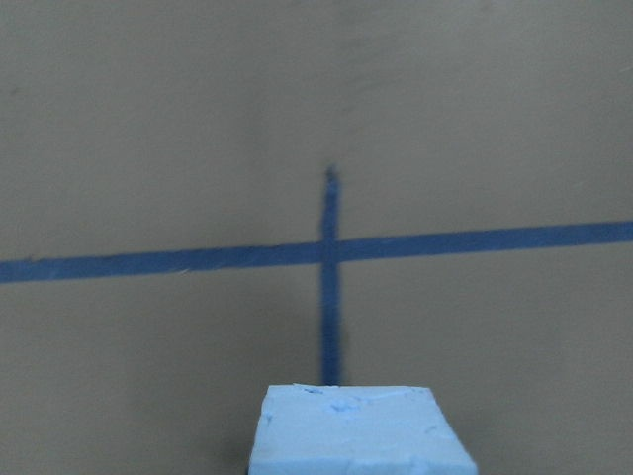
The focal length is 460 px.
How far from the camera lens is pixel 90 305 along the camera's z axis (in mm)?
205

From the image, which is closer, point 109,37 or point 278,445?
point 278,445

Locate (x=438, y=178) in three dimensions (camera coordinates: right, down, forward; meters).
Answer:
(0.056, -0.029, 0.213)

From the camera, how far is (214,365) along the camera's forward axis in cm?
20.6

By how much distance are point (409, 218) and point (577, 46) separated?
0.116 meters

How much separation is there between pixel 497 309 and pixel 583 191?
69 millimetres

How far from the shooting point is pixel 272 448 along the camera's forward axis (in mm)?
118

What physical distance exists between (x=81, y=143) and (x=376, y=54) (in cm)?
14.1

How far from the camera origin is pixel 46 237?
20.6 cm

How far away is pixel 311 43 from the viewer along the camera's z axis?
0.702 feet

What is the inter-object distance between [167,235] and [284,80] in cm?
8.9

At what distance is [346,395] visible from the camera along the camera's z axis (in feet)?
0.469

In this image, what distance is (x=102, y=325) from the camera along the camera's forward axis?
0.205 metres

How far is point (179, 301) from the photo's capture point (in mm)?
207

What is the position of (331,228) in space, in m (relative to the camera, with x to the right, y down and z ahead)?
(0.007, -0.006, 0.210)

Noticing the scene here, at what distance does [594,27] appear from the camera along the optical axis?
21.9 cm

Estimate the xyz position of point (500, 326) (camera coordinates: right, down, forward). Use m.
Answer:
(0.084, 0.039, 0.211)

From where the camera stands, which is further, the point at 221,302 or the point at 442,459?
the point at 221,302

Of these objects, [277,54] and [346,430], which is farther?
[277,54]

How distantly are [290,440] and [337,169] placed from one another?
12.6 cm

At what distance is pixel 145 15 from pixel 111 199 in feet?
0.284
